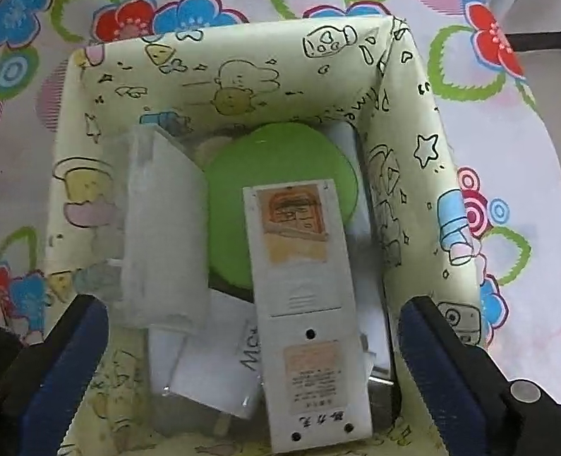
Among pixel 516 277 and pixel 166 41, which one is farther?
pixel 516 277

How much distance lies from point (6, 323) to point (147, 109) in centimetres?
16.9

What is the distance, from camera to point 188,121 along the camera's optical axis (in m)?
0.226

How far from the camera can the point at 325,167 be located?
9.01 inches

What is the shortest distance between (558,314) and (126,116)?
0.939 feet

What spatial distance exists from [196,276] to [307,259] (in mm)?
52

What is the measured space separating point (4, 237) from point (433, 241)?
0.261 metres

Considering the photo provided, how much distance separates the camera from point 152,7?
290 mm

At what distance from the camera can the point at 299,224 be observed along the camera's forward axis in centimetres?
19.6

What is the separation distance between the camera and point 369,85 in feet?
0.680

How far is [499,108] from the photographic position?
26.7 centimetres

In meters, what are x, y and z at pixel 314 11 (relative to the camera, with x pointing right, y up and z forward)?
(0.026, 0.155, 0.286)

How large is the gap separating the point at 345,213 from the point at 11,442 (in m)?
0.186

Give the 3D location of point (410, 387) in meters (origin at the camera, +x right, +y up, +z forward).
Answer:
(0.063, -0.077, 0.193)

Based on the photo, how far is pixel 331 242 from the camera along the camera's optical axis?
0.641ft

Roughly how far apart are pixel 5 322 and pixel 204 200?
0.162m

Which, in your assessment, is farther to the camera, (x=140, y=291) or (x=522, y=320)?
(x=522, y=320)

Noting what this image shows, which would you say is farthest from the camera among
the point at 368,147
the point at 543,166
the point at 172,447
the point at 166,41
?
the point at 543,166

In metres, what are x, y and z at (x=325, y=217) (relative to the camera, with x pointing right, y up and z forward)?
(0.021, 0.005, 0.199)

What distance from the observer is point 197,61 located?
18.0cm

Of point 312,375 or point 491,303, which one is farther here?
point 491,303

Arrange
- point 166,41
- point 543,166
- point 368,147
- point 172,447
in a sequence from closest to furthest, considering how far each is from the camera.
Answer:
point 166,41
point 172,447
point 368,147
point 543,166

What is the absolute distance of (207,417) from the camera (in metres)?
0.213
